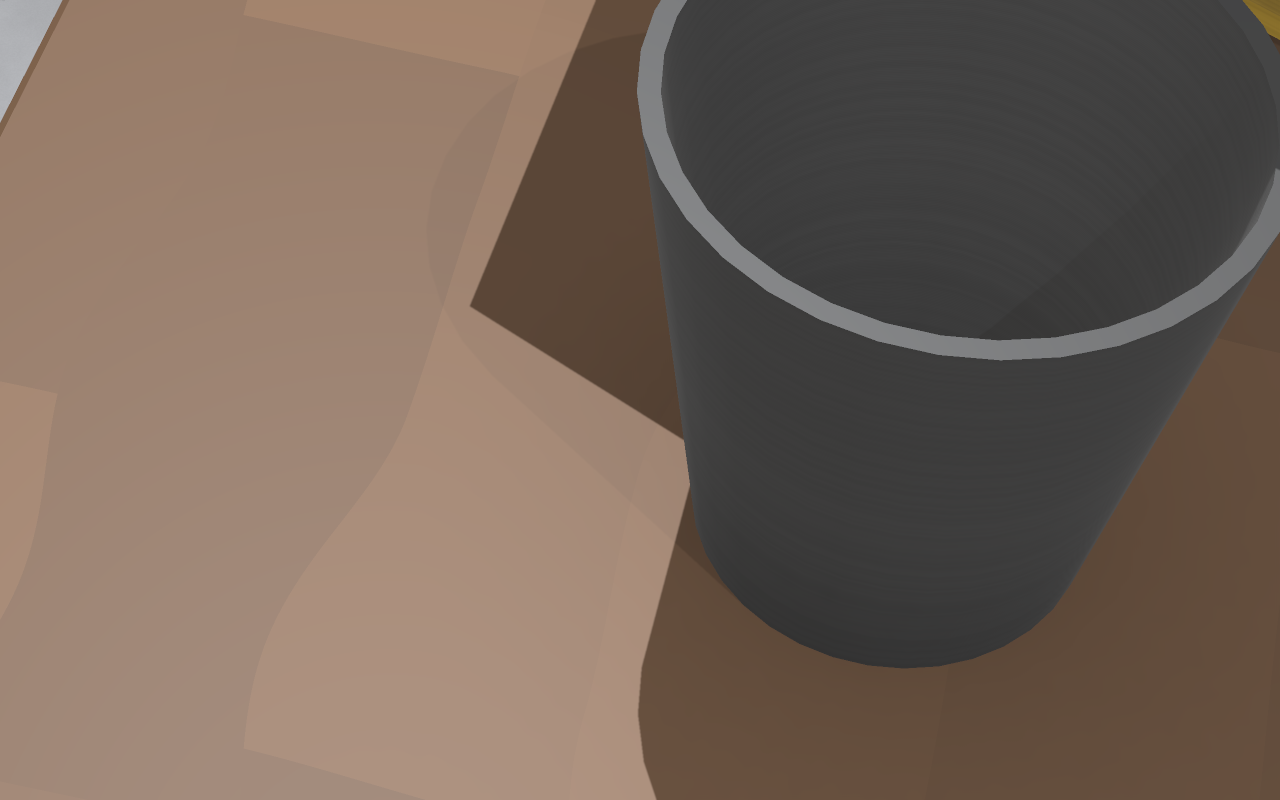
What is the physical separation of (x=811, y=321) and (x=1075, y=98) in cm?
8.1

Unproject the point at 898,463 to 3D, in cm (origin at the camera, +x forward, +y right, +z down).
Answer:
(37.8, 3.2, 0.8)

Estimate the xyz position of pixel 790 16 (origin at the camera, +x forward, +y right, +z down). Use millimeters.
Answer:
(410, 20, -52)

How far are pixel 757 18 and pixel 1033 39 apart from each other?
4.0 centimetres

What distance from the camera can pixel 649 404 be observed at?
0.456 meters

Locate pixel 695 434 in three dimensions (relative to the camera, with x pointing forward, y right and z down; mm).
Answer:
(412, 8, 5)

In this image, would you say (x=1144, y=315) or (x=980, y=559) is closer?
(x=1144, y=315)

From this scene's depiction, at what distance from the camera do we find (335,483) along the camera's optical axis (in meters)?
0.444

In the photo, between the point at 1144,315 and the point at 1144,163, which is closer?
the point at 1144,315

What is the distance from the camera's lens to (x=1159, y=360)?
14.43 inches

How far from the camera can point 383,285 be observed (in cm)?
46.8

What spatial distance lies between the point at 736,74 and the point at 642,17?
3.95 inches

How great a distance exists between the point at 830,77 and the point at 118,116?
0.128 meters

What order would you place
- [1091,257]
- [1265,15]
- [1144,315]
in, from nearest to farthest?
[1144,315] < [1091,257] < [1265,15]

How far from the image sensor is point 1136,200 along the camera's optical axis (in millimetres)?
419

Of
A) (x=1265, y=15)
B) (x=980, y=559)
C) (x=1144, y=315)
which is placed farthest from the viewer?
(x=1265, y=15)

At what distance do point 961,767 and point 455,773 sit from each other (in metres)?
0.070

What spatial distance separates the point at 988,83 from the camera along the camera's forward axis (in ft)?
1.392

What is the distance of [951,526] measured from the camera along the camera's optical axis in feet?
1.283

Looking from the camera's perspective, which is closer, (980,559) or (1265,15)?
(980,559)

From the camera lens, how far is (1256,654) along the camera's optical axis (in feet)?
1.424

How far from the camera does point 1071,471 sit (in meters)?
0.385
